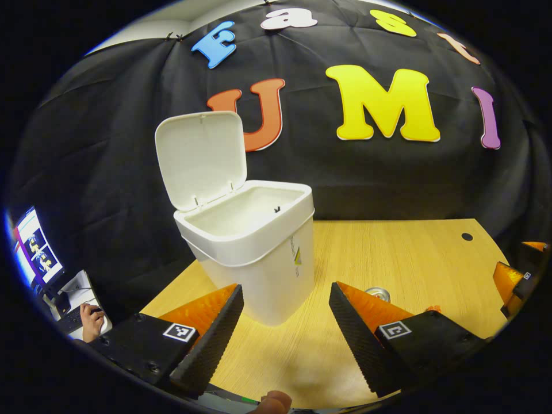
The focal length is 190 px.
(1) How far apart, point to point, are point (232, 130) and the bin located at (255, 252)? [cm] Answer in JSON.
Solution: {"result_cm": 28.8}
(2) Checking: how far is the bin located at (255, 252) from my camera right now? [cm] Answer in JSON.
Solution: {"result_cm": 21.2}
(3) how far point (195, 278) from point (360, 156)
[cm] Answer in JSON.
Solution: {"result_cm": 66.3}
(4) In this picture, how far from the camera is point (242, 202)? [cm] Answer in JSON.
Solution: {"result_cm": 38.8}
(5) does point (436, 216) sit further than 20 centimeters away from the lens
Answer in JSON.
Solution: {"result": true}
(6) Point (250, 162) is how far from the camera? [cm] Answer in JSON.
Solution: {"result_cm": 62.8}
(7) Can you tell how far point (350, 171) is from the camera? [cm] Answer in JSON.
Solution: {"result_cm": 53.0}
